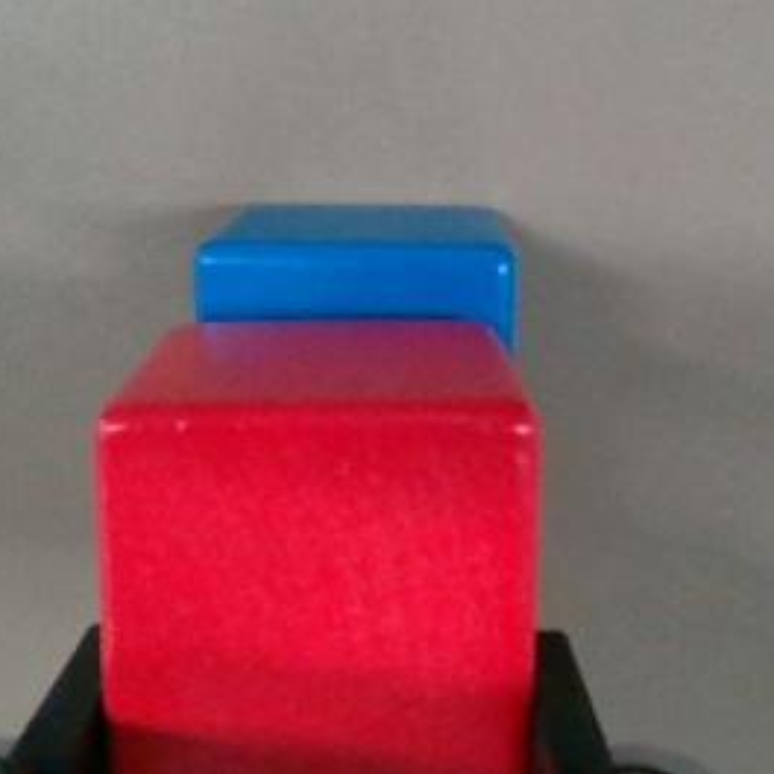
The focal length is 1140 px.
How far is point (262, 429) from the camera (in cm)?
12.7
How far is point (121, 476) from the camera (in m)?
0.128
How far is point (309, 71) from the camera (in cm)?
21.7
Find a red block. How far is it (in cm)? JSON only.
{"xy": [318, 488], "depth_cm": 12.9}
